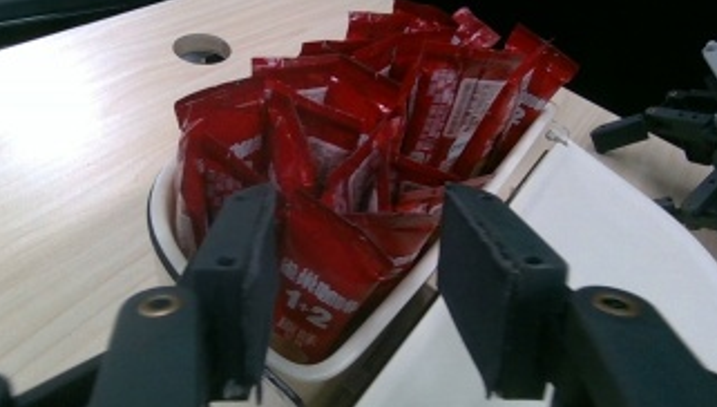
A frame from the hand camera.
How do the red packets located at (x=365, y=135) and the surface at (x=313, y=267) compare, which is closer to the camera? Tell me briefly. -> The surface at (x=313, y=267) sits closer.
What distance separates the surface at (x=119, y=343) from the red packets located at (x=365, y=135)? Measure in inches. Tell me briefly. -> I get 3.4 in.
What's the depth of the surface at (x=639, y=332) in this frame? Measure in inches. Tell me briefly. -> 2.6 in, roughly.
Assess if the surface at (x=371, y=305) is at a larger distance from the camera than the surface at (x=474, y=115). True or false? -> false
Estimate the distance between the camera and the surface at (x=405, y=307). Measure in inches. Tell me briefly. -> Maybe 5.5 in.
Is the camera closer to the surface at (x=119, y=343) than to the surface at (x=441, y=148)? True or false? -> true
